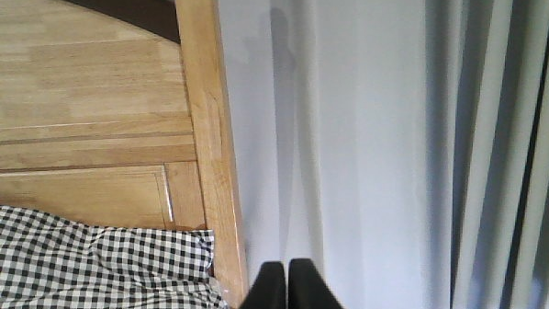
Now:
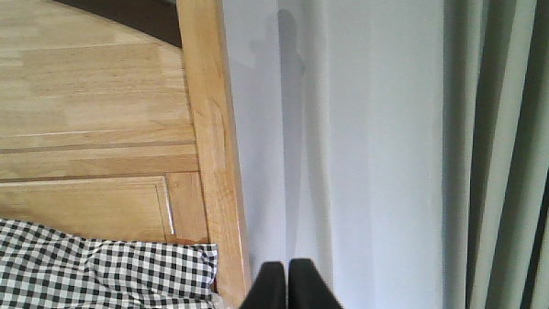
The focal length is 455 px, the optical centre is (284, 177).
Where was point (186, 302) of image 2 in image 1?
[185, 284]
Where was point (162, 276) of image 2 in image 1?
[161, 260]
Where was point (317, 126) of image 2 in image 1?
[307, 118]
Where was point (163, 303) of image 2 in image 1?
[163, 284]
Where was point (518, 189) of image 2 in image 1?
[499, 180]
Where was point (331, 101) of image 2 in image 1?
[321, 95]
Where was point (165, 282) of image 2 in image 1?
[165, 266]
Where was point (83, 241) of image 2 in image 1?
[86, 228]
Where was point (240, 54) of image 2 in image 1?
[235, 51]
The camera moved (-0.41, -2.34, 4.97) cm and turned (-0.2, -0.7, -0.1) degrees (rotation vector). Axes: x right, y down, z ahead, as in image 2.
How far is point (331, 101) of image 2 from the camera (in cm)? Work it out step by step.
In image 1: (321, 95)
Lens distortion: small
Without the rotation = (321, 95) rotated by (0.2, 0.7, 0.1) degrees = (327, 93)
Parallax in y = 93 - 101 = -8 px, too small to triangulate
Depth ≈ 83.0 cm
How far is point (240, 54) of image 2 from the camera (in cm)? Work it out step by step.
In image 1: (235, 51)
Lens distortion: small
Without the rotation = (235, 51) rotated by (0.2, 0.7, 0.1) degrees = (241, 49)
Parallax in y = 49 - 54 = -5 px, too small to triangulate
Depth ≈ 87.4 cm
